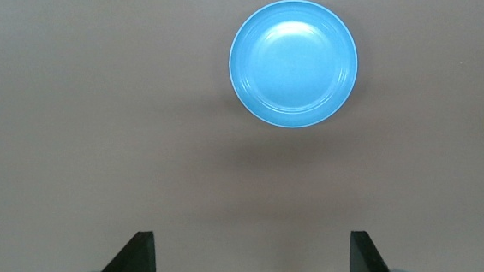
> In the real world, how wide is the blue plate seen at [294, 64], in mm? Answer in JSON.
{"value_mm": 198}
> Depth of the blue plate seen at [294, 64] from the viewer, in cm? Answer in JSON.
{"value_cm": 52.7}
